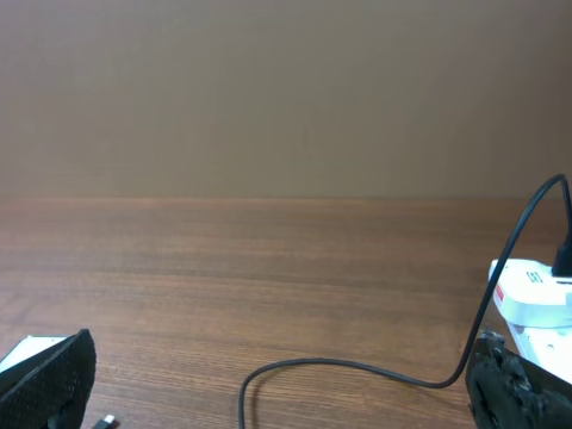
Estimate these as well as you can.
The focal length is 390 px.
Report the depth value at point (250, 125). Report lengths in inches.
roughly 24.0 inches
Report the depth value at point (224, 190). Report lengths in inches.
roughly 26.3 inches
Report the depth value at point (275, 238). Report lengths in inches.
roughly 20.7 inches
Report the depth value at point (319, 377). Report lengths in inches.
roughly 12.4 inches
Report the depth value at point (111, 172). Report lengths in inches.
roughly 27.2 inches
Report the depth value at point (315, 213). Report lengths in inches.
roughly 23.1 inches
